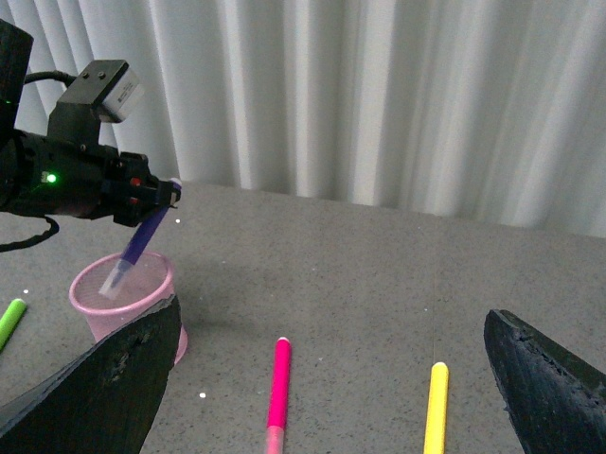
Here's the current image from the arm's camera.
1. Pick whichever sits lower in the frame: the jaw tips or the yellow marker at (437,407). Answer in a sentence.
The yellow marker at (437,407) is lower in the frame.
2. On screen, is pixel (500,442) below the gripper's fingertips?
Yes.
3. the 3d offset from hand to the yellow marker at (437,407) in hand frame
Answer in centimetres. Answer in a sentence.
I can touch the yellow marker at (437,407) with my fingertips by moving 11.0 centimetres right, 22.8 centimetres down and 13.2 centimetres forward.
